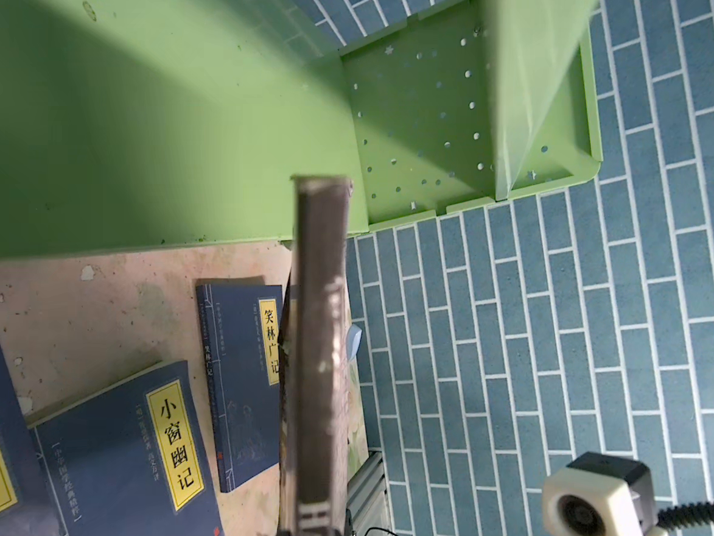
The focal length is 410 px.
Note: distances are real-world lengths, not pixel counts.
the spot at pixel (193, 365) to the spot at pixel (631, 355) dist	0.667 m
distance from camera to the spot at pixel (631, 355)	0.690 m
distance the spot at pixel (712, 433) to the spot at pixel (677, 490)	0.093 m
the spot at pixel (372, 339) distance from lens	0.830 m
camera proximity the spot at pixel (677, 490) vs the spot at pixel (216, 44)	the spot at pixel (216, 44)
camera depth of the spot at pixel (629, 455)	0.682 m
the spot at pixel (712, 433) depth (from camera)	0.652 m
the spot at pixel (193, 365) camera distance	0.353 m
